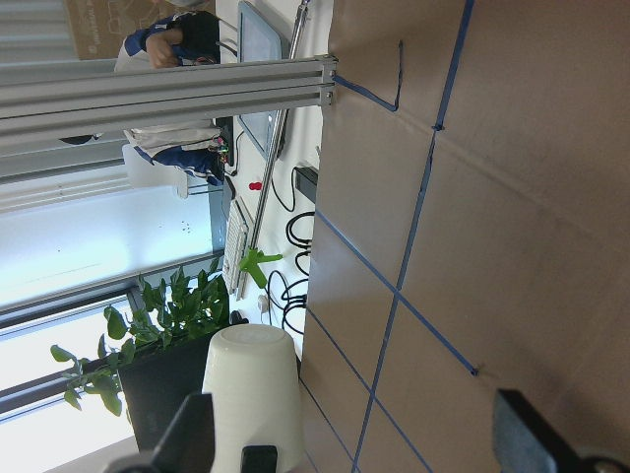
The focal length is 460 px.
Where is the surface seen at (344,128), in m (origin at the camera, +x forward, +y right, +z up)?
(0.677, 0.040, 0.159)

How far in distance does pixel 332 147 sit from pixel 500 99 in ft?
1.051

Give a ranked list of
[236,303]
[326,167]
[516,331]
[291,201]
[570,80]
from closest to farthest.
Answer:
[570,80], [516,331], [326,167], [291,201], [236,303]

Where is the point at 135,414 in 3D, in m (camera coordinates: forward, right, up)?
(1.115, -0.443, -0.434)

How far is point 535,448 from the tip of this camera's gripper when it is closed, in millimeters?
62

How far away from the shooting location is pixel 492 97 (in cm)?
44.2

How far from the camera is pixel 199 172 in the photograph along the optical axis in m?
1.745

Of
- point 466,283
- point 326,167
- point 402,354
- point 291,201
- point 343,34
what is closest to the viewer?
point 466,283

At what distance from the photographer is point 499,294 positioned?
0.495m

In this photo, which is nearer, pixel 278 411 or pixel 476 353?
pixel 278 411

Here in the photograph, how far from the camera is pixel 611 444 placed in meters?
0.421

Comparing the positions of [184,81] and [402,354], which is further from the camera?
[402,354]

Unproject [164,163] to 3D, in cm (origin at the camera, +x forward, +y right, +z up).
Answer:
(169.8, -56.4, 27.2)

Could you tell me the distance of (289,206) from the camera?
3.519 ft

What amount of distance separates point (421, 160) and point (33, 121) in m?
0.433

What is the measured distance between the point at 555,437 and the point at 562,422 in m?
0.422

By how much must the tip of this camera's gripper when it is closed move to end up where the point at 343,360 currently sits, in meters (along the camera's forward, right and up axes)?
(0.714, 0.038, -0.178)

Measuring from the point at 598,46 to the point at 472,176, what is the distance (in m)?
0.169

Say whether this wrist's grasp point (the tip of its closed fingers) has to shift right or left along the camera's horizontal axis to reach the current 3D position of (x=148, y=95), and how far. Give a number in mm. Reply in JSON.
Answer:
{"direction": "left", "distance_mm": 209}

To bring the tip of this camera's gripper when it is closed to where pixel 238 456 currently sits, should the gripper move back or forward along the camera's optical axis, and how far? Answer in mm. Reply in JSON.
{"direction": "forward", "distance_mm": 166}

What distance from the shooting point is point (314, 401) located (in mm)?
1062

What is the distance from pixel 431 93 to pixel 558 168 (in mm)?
170

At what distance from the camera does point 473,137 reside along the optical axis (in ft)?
1.555

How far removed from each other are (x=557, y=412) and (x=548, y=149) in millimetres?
267

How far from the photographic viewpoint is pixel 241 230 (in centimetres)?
134.5

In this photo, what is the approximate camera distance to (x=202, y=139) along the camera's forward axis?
163.2cm

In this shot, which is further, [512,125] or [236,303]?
[236,303]
